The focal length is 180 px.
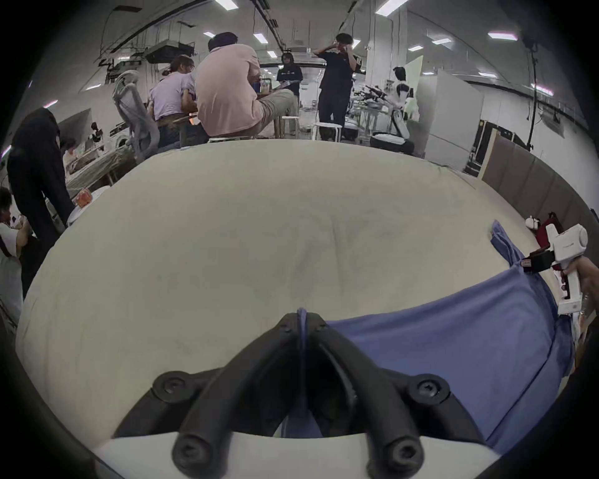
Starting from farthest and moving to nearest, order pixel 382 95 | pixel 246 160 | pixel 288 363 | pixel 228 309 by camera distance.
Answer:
pixel 382 95, pixel 246 160, pixel 228 309, pixel 288 363

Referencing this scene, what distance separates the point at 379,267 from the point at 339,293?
0.204ft

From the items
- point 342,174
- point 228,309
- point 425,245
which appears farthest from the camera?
point 342,174

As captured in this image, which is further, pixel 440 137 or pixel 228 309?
pixel 440 137

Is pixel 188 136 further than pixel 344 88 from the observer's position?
No

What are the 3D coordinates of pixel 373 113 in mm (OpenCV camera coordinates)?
(1433, -2463, 2683)

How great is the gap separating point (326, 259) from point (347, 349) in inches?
5.16

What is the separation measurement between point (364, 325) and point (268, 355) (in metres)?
0.099

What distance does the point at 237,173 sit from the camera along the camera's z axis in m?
0.383

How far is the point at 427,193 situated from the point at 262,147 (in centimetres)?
54.7

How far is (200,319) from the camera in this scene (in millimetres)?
136

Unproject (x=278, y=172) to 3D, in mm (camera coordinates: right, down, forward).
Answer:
(-49, -152, 383)

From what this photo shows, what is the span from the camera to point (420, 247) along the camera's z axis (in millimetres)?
218

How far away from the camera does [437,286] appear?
168 millimetres

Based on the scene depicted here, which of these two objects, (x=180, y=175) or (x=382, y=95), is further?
(x=382, y=95)

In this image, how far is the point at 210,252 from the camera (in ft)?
0.647

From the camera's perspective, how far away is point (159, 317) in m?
0.129

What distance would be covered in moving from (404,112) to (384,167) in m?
2.664

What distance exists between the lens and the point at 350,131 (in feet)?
9.583

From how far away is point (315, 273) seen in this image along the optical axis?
0.182m

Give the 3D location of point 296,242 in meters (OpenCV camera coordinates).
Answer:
(-0.004, 0.003, 0.217)

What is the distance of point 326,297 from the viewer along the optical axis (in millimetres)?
161

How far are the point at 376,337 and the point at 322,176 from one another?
1.103 ft
